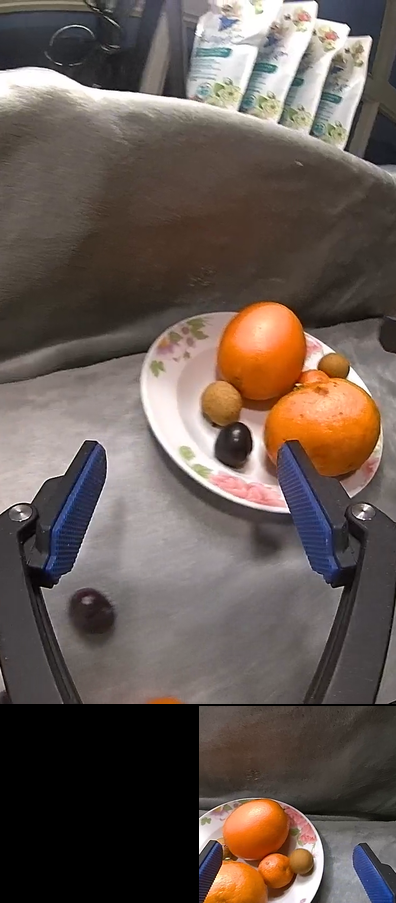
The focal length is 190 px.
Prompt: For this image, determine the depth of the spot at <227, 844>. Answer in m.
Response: 0.191 metres

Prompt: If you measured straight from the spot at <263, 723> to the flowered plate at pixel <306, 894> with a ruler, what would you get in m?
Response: 0.174 metres

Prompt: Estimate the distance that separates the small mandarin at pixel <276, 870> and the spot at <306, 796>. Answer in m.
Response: 0.107 metres

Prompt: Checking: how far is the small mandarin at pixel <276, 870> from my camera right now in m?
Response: 0.174 metres

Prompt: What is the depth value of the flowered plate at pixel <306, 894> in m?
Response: 0.164 metres

